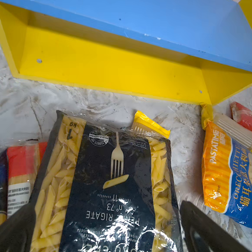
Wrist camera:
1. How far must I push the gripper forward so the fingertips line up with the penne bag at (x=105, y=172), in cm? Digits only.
8.9
